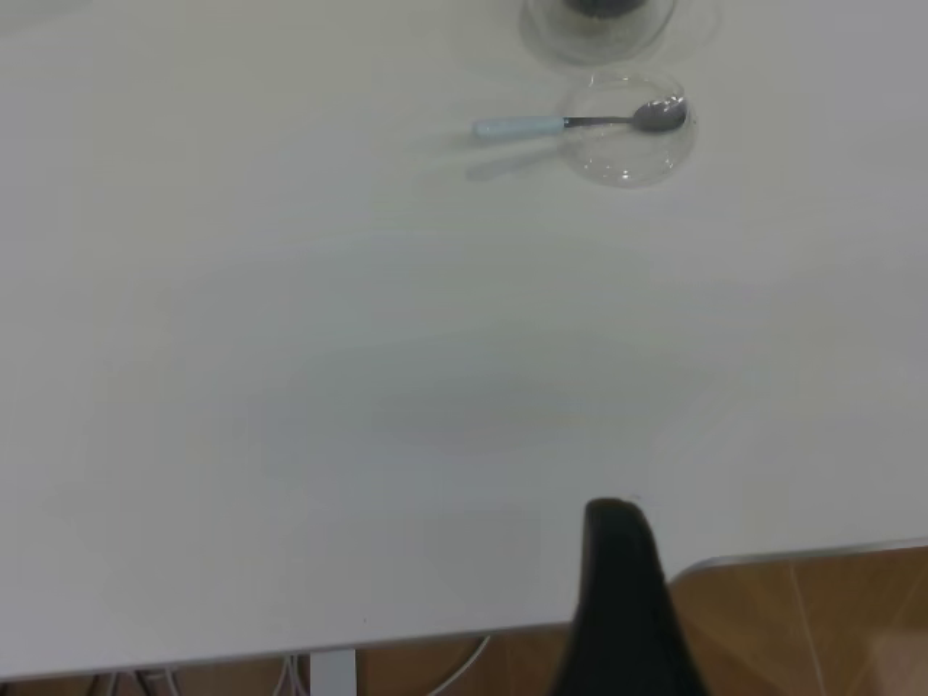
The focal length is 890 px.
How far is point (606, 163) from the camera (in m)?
0.57
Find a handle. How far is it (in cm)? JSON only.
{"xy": [532, 126], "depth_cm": 58.0}
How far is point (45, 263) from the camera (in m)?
0.55
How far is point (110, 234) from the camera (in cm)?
55.5
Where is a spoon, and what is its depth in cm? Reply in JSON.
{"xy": [661, 115], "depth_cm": 57.6}
